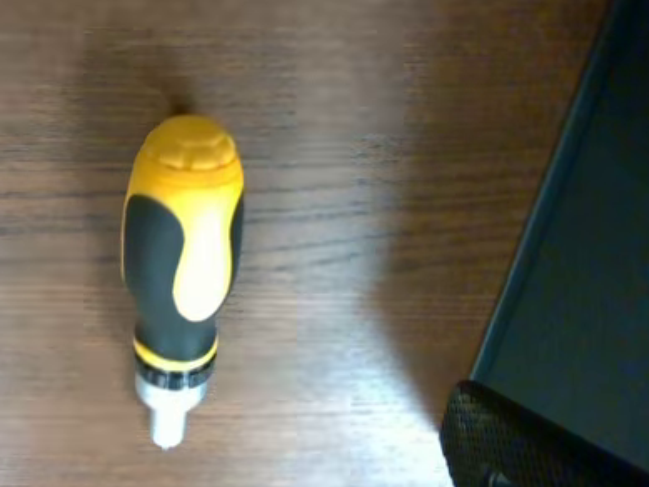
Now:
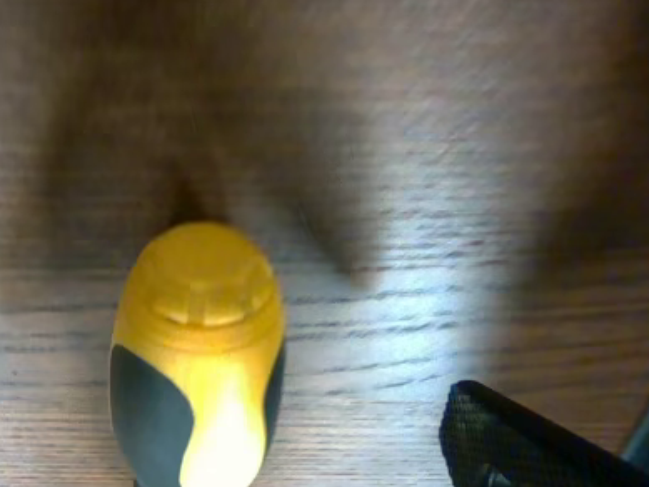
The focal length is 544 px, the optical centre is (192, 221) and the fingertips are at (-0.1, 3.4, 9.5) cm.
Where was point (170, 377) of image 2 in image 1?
[169, 207]
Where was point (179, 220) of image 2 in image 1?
[172, 115]
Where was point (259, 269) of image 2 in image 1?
[226, 140]
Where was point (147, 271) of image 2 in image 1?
[153, 140]
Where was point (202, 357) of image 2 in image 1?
[191, 190]
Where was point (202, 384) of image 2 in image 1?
[190, 211]
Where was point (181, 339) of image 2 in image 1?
[177, 178]
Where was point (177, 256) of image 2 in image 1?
[172, 130]
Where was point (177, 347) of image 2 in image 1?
[175, 184]
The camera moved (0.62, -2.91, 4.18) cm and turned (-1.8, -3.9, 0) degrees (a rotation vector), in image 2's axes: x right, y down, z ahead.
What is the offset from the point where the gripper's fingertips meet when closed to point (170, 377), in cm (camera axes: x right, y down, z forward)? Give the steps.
Same point in image 1: (169, 207)
Lens distortion: small
Without the rotation = (169, 207) rotated by (1.8, 3.9, 0) degrees = (206, 190)
Shift in y = 190 - 377 = -187 px
Pixels from centre = 190 - 221 = -31 px
Depth = (focal length * move down - pixels from centre * move ahead) / shift = (544 * (-2.91) - (-31) * 4.18) / (-187) = (-1583.04 - (-129.58)) / (-187) = -1453.46 / (-187) = 7.8 cm
Right of the camera = (x - centre x) * depth / focal length = (170 - 192) * 7.8 / 544 = -0.3 cm
Down from the camera = (y - centre y) * depth / focal length = (377 - 221) * 7.8 / 544 = 2.2 cm
Offset = (right, down, depth) - fingertips = (-0.3, 2.2, 7.8) - (-0.1, 3.4, 9.5) = (-0.2, -1.2, -1.7) cm
Would the fingertips close on that exact spot? maybe
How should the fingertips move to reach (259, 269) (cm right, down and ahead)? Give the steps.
Same point in image 1: (226, 140)
Lens distortion: small
Without the rotation = (226, 140) rotated by (1.8, 3.9, 0) degrees = (264, 122)
Shift in y = 122 - 269 = -147 px
Pixels from centre = 122 - 221 = -99 px
Depth = (focal length * move down - pixels from centre * move ahead) / shift = (544 * (-2.91) - (-99) * 4.18) / (-147) = (-1583.04 - (-413.82)) / (-147) = -1169.22 / (-147) = 8.0 cm
Right of the camera = (x - centre x) * depth / focal length = (259 - 192) * 8.0 / 544 = 1.0 cm
Down from the camera = (y - centre y) * depth / focal length = (269 - 221) * 8.0 / 544 = 0.7 cm
Offset = (right, down, depth) - fingertips = (1.0, 0.7, 8.0) - (-0.1, 3.4, 9.5) = (1.1, -2.7, -1.5) cm
Would the fingertips close on that exact spot? no
